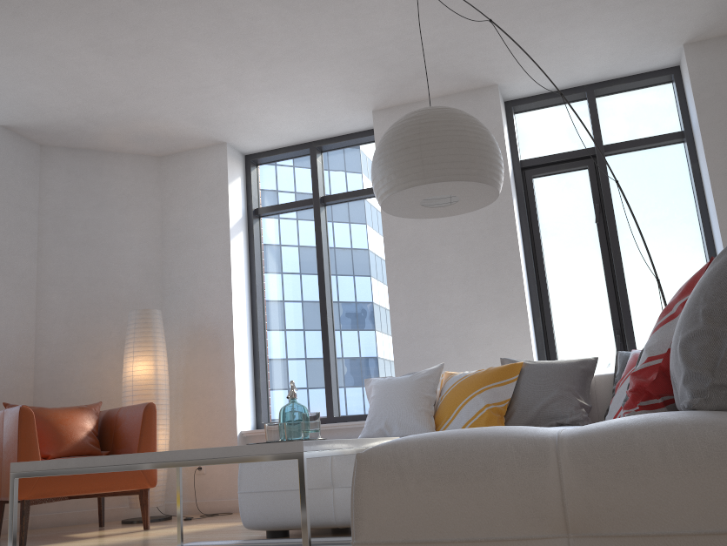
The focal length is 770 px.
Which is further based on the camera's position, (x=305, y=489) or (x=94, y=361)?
(x=94, y=361)

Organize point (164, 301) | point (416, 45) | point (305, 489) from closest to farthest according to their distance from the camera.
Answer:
point (305, 489) < point (416, 45) < point (164, 301)

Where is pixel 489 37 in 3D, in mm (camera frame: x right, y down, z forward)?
(838, -1573, 5138)

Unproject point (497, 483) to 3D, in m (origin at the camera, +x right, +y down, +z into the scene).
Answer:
(0.25, 0.39, 1.46)

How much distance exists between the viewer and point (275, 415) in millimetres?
6406

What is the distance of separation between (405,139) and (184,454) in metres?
1.61

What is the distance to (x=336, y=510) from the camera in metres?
3.75

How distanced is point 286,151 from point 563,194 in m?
2.37

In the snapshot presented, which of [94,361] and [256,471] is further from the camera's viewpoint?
[94,361]

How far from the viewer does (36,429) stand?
4521mm

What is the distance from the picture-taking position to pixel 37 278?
5994mm

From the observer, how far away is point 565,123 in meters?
6.10

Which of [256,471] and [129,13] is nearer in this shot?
[256,471]

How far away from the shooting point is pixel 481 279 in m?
5.61

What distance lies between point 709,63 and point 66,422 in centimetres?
498

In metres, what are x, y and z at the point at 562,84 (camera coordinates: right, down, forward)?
(1.52, -1.45, 5.94)

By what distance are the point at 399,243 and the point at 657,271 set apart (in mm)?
1888

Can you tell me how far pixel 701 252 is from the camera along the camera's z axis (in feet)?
18.5

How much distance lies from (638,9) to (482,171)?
2446 mm

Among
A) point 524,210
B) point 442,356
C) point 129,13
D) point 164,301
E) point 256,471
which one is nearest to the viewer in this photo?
point 256,471

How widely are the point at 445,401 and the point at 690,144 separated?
2.85 m

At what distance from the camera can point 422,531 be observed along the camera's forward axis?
148 cm

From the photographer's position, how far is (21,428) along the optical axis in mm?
4466
